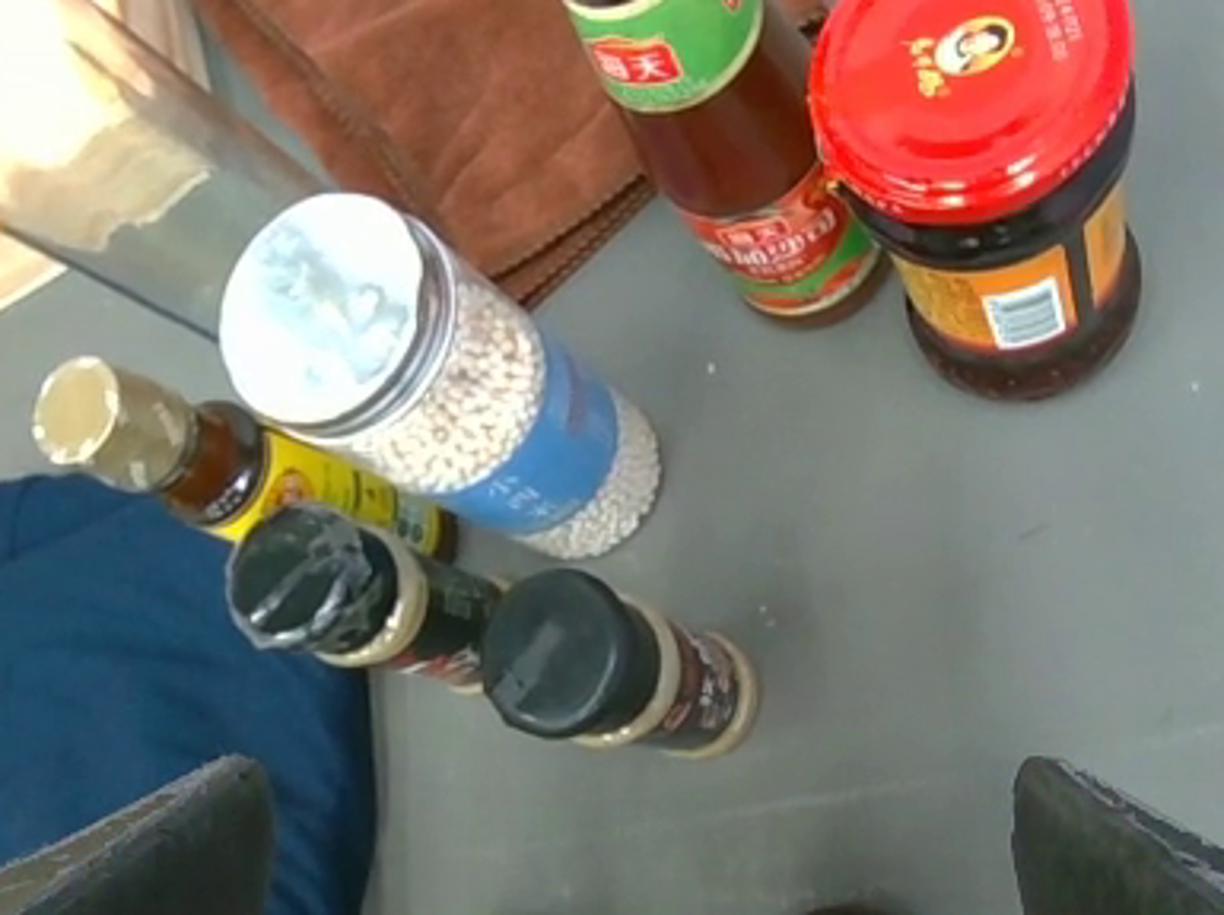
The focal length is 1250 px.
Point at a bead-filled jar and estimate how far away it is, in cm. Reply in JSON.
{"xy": [370, 341], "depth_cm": 28.0}
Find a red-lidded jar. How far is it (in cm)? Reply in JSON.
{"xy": [971, 65], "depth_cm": 25.3}
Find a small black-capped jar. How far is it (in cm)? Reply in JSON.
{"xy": [583, 665], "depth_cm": 29.4}
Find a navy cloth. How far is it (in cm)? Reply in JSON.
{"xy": [93, 675], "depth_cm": 44.3}
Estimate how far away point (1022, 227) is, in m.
0.265
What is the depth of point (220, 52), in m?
0.519
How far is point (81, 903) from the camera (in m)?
0.099
